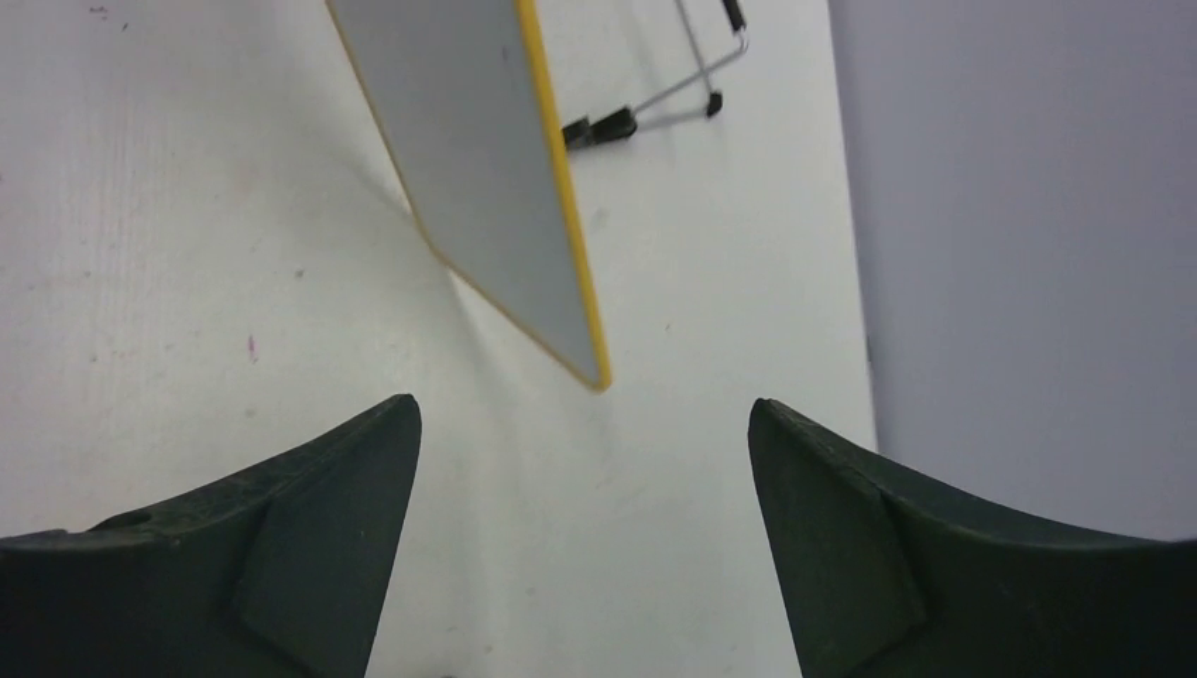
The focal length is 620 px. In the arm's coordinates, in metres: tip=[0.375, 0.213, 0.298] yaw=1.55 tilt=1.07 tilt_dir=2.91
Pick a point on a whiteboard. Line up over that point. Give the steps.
Whiteboard: at (476, 194)
Spot straight below the gripper: (435, 428)
Error right in the picture ≈ -0.002 m
Error up in the picture ≈ 0.110 m
Picture right, in the arm's axes = (cos(yaw), sin(yaw)) = (cos(1.55), sin(1.55)) = (0.021, 1.000)
Picture up, in the arm's axes = (-sin(yaw), cos(yaw)) = (-1.000, 0.021)
Move = error right × picture right + error up × picture up = -0.002 × (0.021, 1.000) + 0.110 × (-1.000, 0.021) = (-0.110, 0.000) m
Target = tip + move = (0.375, 0.213) + (-0.110, 0.000) = (0.265, 0.213) m
Length of the move = √((-0.110)² + 0.000²) = 0.110 m
Lined up already (within 0.02 m)? 0.110 ≥ 0.02, so no
